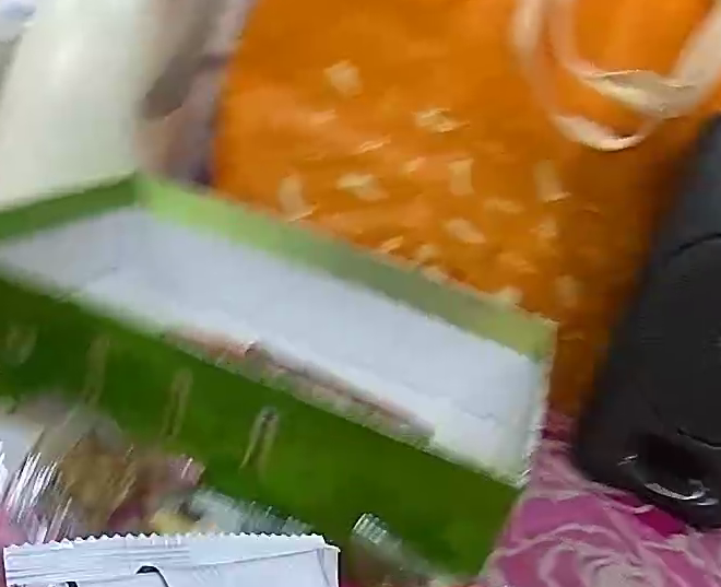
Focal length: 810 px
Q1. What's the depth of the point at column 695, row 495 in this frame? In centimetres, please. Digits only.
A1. 42.9

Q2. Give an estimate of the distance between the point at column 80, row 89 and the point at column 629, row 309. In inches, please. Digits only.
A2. 13.6

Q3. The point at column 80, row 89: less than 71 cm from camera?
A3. Yep

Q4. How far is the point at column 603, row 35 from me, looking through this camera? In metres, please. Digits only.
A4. 0.473

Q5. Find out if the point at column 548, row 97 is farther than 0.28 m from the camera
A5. Yep

